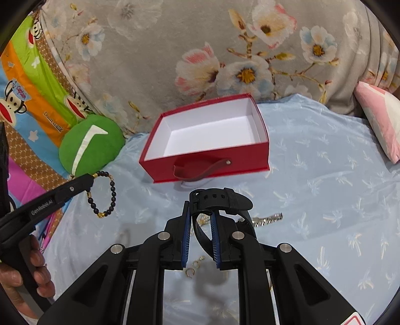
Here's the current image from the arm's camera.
Camera-to-black watch located at 222,200 range?
Looks like 11.2 centimeters.

What's farther from the viewpoint: the sheet located at 293,234 or the spot at pixel 141,87?
That would be the spot at pixel 141,87.

What depth does the camera see the gold earring located at 191,271 at?
It's 23.5 centimeters away.

